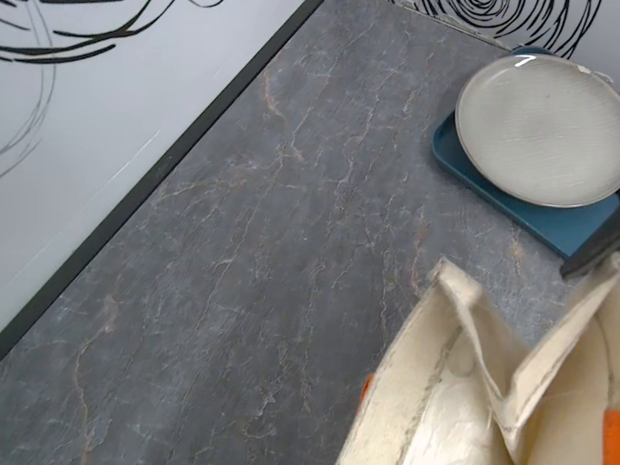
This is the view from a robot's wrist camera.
1. Give a pixel on a blue tray, and its distance along the optical axis in mm.
(569, 234), 390 mm
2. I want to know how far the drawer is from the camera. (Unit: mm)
not in this picture
